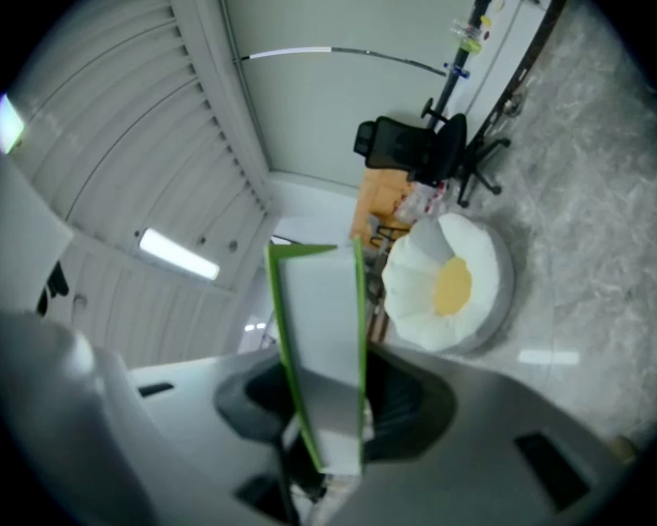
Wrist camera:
Checking: how far is point (390, 308) from my camera right now in metres? Reply in plain English. Depth: 0.99 m.
Where in the image can you see any seat? (450, 282)
